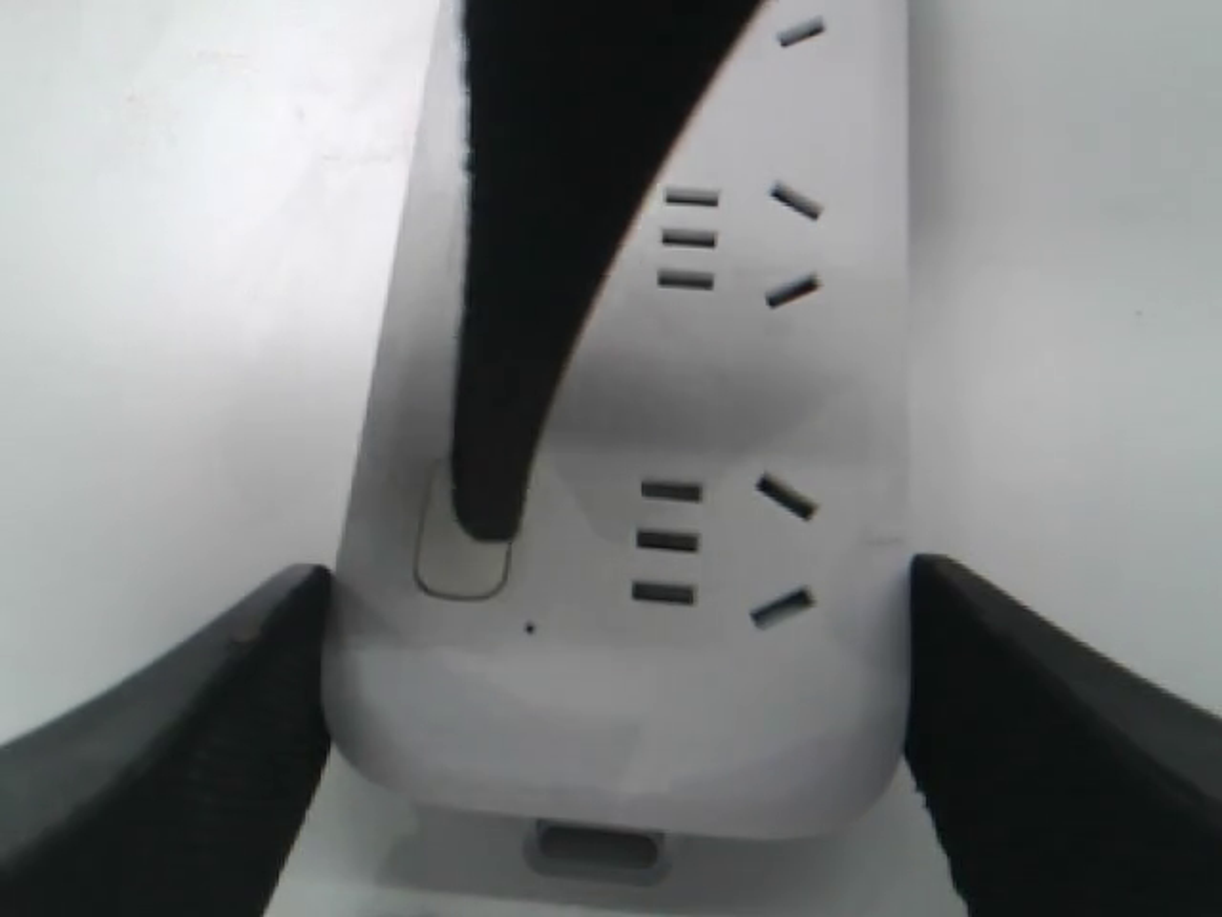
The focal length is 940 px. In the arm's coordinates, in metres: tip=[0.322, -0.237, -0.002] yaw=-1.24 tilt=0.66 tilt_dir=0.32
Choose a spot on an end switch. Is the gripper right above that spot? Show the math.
End switch: at (459, 564)
Going straight down, the gripper lands at: (620, 666)
Error right in the picture ≈ -0.019 m
Error up in the picture ≈ 0.011 m
Picture right, in the arm's axes = (cos(yaw), sin(yaw)) = (cos(-1.24), sin(-1.24)) = (0.325, -0.946)
Picture up, in the arm's axes = (-sin(yaw), cos(yaw)) = (0.946, 0.325)
Move = error right × picture right + error up × picture up = -0.019 × (0.325, -0.946) + 0.011 × (0.946, 0.325) = (0.004, 0.022) m
New position = tip + move = (0.322, -0.237) + (0.004, 0.022) = (0.326, -0.215) m
Length of the move = √(0.004² + 0.022²) = 0.022 m
Lined up (within 0.02 m)? 0.022 ≥ 0.02, so no
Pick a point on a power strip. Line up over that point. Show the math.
Power strip: at (762, 384)
Going straight down, the gripper lands at: (620, 666)
Error right in the picture ≈ 0.016 m
Error up in the picture ≈ 0.031 m
Picture right, in the arm's axes = (cos(yaw), sin(yaw)) = (cos(-1.24), sin(-1.24)) = (0.325, -0.946)
Picture up, in the arm's axes = (-sin(yaw), cos(yaw)) = (0.946, 0.325)
Move = error right × picture right + error up × picture up = 0.016 × (0.325, -0.946) + 0.031 × (0.946, 0.325) = (0.035, -0.005) m
New position = tip + move = (0.322, -0.237) + (0.035, -0.005) = (0.357, -0.242) m
Length of the move = √(0.035² + (-0.005)²) = 0.035 m
Lined up already (within 0.02 m)? 0.035 ≥ 0.02, so no
